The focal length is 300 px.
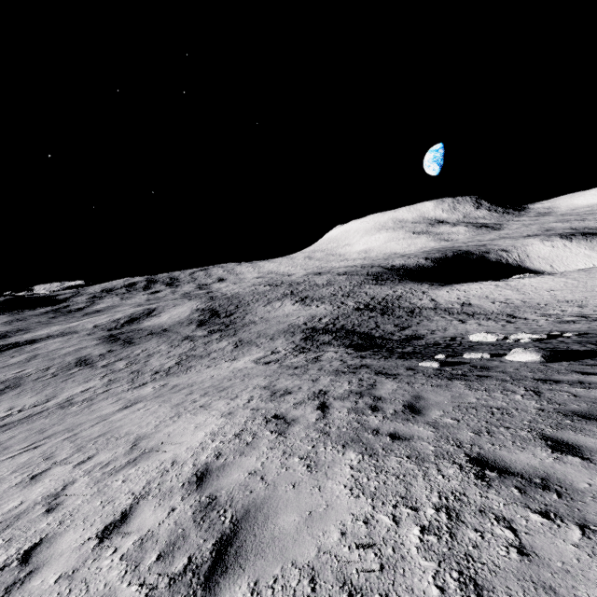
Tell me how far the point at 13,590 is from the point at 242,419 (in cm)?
420

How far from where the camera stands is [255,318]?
5084 centimetres

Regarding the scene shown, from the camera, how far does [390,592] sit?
90.7 inches

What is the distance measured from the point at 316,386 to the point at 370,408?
3.07 metres

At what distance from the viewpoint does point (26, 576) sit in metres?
3.42

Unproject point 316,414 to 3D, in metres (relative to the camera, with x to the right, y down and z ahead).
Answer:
(0.39, 2.47, 6.34)

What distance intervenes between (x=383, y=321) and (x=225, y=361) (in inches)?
785

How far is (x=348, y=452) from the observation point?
4402mm

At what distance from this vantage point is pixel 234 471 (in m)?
4.61

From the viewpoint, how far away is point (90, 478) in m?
5.85

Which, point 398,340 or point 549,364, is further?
point 398,340

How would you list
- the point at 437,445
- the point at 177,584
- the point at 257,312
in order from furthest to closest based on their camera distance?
the point at 257,312, the point at 437,445, the point at 177,584

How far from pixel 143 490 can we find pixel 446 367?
27.5ft

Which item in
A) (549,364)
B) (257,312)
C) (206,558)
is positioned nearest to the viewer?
(206,558)

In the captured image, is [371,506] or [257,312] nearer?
[371,506]

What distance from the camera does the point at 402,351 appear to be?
52.5ft

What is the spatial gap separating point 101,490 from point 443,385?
282 inches

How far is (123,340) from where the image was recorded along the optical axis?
44.8m

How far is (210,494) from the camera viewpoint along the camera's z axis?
4141 millimetres

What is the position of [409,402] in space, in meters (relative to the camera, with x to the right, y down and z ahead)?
(2.31, 2.15, 6.18)

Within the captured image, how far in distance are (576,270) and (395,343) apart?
37.0 meters

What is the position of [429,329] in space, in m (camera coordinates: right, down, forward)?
(12.34, 2.94, 28.11)

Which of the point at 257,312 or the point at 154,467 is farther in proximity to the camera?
the point at 257,312
